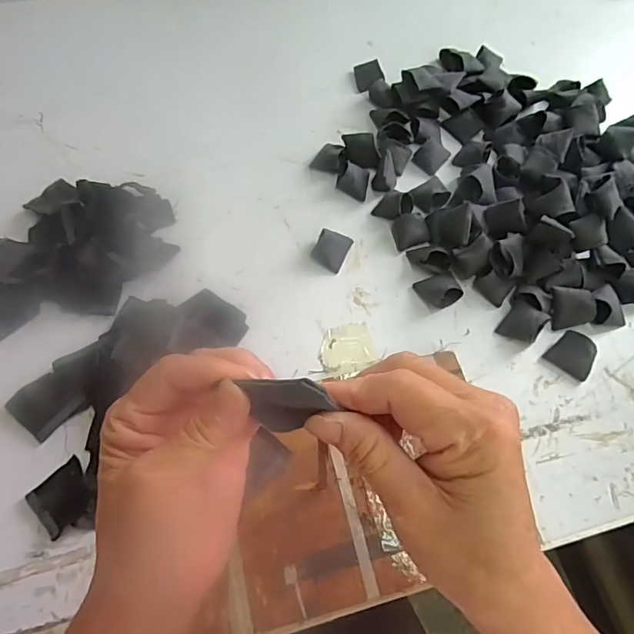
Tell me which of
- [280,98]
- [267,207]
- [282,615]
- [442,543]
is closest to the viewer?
[442,543]

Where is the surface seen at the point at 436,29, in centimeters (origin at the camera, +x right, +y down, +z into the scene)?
(18.2, -43.7, 71.3)

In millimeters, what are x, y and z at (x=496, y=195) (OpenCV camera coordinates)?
(206, -140, 538)

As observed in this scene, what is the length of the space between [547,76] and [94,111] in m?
0.623

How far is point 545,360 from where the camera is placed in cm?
46.2

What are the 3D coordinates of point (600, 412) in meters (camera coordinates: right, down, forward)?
(0.269, 0.090, 0.445)

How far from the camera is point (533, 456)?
1.388 feet

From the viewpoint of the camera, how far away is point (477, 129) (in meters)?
0.595

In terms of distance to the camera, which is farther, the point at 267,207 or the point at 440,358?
the point at 267,207

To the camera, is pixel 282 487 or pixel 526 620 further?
pixel 282 487

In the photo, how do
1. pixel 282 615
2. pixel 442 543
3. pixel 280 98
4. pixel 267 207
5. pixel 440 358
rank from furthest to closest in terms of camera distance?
pixel 280 98 > pixel 267 207 > pixel 440 358 > pixel 282 615 > pixel 442 543

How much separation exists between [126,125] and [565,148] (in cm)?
53.2

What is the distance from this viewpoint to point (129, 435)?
0.200 metres

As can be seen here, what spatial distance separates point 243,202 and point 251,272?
9.7cm

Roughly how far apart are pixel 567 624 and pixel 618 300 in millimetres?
394

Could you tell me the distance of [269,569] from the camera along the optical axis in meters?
0.364

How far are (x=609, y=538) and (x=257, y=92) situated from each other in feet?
3.456

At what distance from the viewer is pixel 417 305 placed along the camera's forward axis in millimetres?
488

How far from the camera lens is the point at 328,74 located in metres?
0.652

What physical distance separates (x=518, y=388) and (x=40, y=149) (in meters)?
0.608

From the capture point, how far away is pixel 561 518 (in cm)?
39.9

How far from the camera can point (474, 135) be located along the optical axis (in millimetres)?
599

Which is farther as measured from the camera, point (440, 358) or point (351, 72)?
point (351, 72)
